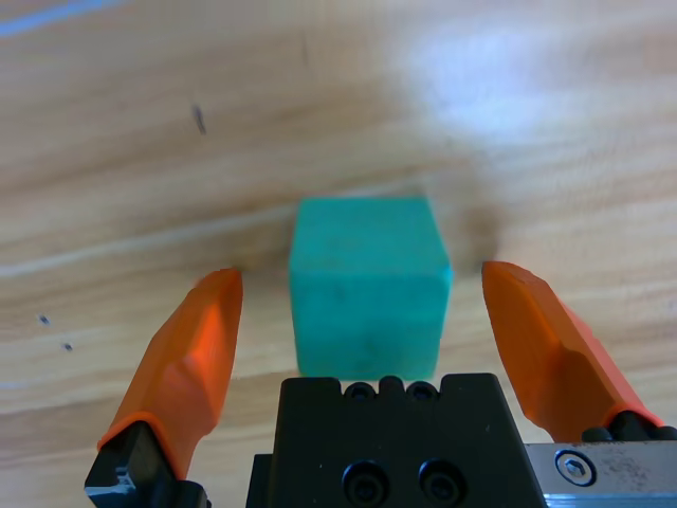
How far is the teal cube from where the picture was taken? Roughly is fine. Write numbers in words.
four inches
